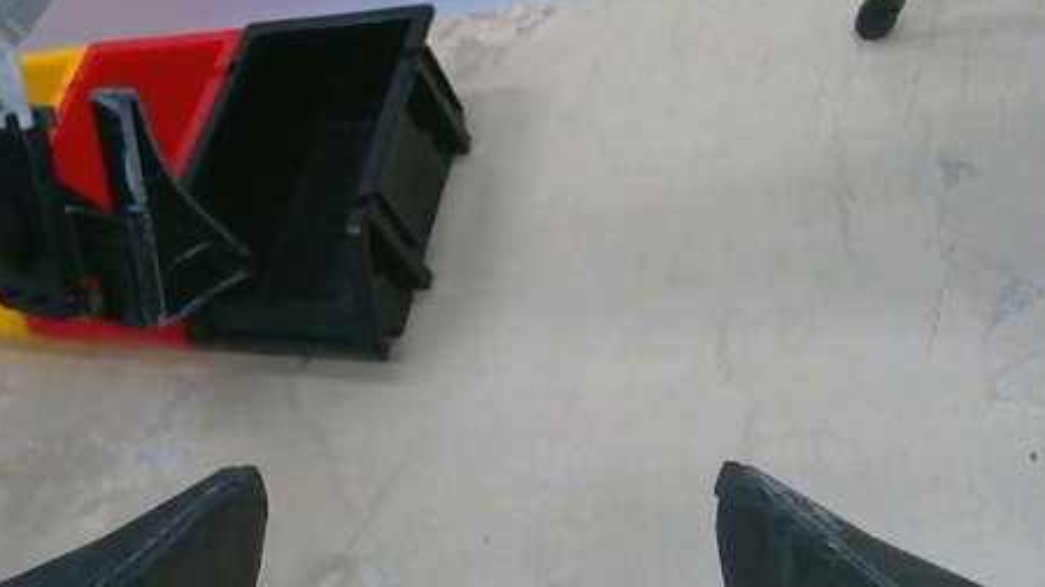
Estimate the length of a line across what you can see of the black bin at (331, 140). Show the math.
True size ≈ 18.2 cm
Edges: (328, 17), (328, 350)
Apparent size = 350 - 17 = 333 px
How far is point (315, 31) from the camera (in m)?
0.495
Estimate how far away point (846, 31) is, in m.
0.472
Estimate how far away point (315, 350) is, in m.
0.477
